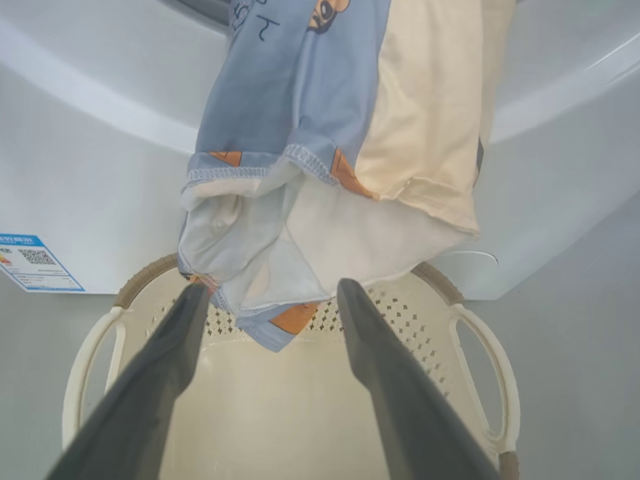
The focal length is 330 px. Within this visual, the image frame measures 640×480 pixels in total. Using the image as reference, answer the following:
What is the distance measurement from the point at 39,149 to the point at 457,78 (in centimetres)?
25.2

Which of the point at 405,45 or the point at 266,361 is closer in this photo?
the point at 405,45

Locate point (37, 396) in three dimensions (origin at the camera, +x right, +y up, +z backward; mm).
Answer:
(-307, -172, -316)

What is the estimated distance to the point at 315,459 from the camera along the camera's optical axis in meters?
0.324

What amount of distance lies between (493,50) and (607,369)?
46.3 cm

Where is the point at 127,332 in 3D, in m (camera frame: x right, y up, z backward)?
(-0.152, -0.074, -0.242)

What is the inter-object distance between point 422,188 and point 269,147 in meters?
0.087

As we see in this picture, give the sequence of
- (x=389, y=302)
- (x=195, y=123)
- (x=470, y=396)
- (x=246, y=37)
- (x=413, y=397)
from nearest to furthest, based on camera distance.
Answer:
(x=413, y=397) → (x=246, y=37) → (x=195, y=123) → (x=470, y=396) → (x=389, y=302)

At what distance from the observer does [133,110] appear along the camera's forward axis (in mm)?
187

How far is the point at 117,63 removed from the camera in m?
0.168

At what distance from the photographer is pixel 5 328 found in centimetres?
34.2

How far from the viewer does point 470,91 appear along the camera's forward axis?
166 millimetres

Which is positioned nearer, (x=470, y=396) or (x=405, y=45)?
(x=405, y=45)

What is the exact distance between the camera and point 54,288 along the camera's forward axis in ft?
1.078

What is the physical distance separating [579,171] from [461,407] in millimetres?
199

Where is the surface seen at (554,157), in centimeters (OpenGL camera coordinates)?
(16.0, 5.7, -23.8)

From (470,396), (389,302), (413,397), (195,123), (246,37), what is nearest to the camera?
(413,397)

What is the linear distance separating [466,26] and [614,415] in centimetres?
48.9

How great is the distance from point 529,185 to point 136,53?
0.283 metres

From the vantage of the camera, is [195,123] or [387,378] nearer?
[387,378]

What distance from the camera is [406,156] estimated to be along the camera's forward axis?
173mm

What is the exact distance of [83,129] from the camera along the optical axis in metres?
0.182

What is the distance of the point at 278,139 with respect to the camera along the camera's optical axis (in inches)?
7.26
